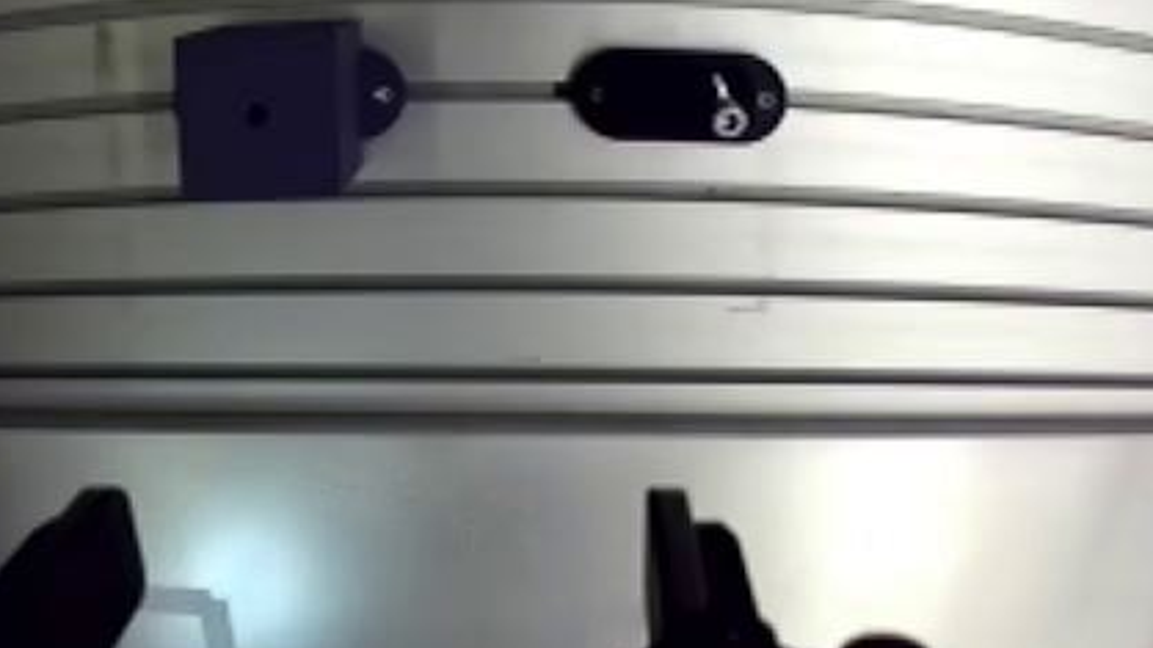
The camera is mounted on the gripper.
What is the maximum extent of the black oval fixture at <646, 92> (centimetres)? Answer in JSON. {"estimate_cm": 10.9}
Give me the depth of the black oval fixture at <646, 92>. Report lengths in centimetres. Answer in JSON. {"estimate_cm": 49.4}
